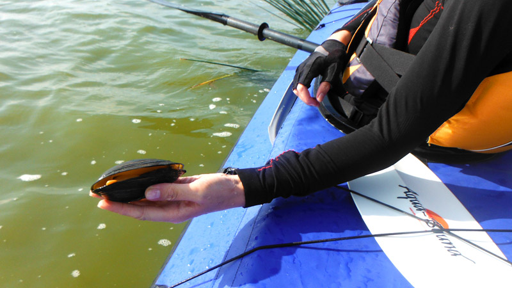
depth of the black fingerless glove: 75.9 centimetres
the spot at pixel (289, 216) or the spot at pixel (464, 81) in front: the spot at pixel (464, 81)
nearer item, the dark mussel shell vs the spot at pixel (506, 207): the dark mussel shell
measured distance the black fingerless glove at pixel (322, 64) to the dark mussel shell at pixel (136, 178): 41.8 centimetres
